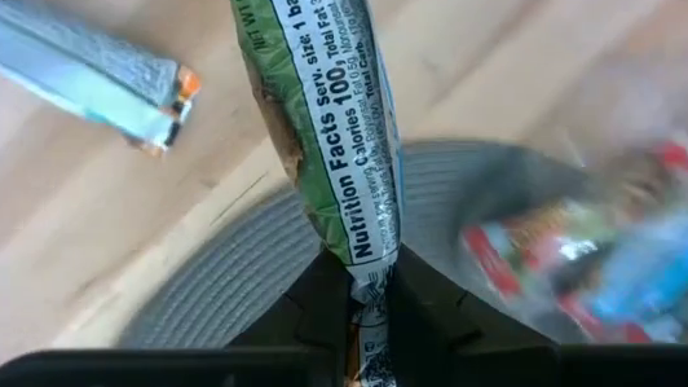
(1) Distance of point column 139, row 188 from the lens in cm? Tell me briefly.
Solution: Approximately 18 cm.
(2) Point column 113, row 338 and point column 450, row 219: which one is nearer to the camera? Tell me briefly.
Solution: Point column 113, row 338 is closer.
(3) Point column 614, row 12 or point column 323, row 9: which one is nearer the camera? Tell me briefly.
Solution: Should be point column 323, row 9.
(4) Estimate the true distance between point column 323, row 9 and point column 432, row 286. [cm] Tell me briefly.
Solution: 5 cm
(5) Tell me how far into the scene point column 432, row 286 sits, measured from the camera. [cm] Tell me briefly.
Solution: Around 8 cm.
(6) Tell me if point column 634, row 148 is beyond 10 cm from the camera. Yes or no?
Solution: Yes
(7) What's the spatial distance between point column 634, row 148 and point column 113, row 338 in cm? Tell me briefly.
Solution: Around 29 cm.
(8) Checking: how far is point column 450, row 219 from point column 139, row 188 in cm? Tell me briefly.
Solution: About 15 cm.
